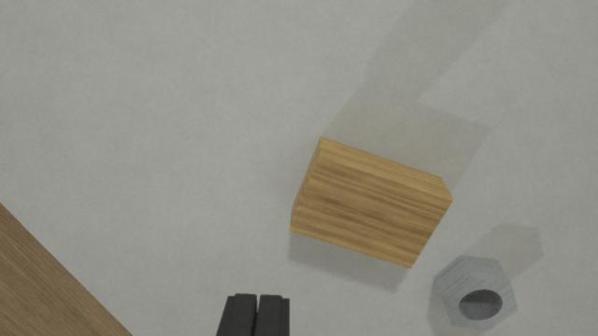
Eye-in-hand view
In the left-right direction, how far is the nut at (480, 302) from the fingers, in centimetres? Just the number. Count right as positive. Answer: 8.6
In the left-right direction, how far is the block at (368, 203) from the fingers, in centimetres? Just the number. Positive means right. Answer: 3.4
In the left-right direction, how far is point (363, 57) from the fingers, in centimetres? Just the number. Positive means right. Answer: 3.1
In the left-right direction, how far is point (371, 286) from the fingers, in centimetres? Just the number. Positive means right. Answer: 4.2
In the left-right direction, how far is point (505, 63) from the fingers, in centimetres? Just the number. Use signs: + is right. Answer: 7.6
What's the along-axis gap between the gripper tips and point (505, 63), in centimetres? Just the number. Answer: 4.4
